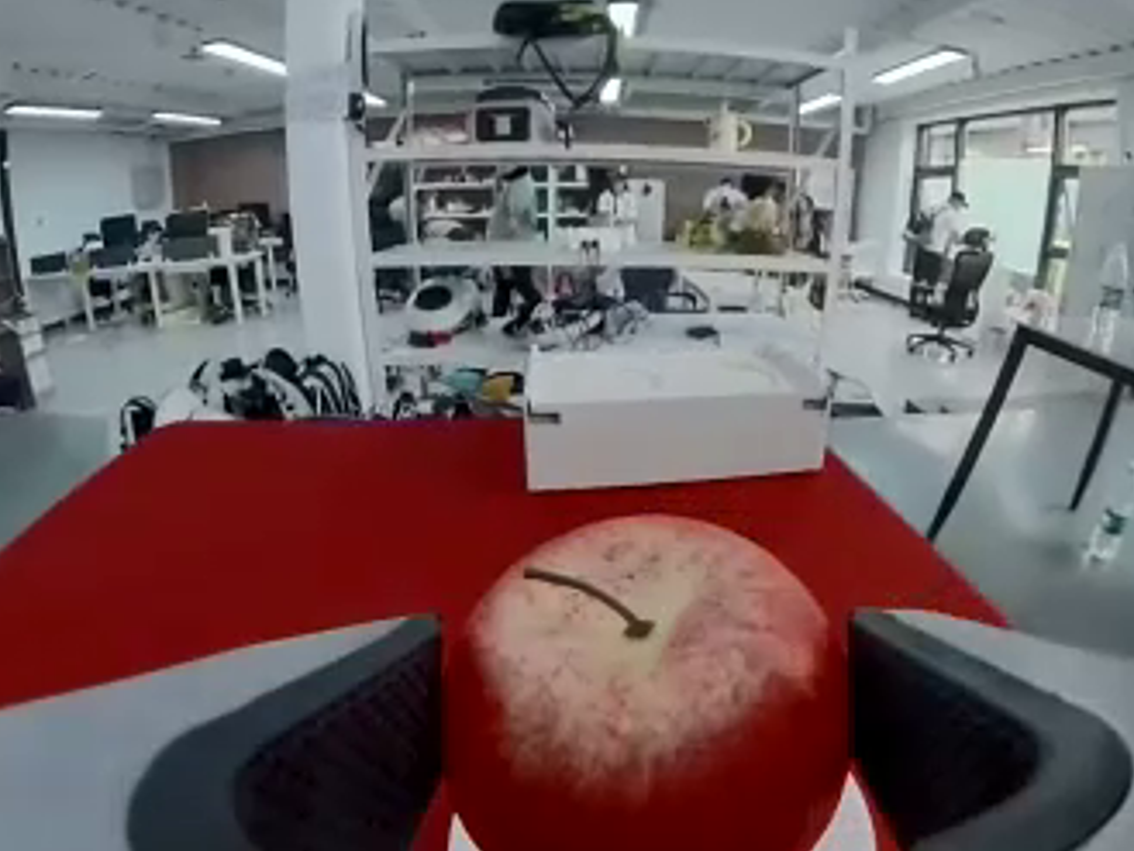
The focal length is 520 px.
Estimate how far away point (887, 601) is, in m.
0.29
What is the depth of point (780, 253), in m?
2.20
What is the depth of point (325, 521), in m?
0.34
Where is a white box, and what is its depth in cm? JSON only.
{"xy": [673, 411], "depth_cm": 39.6}
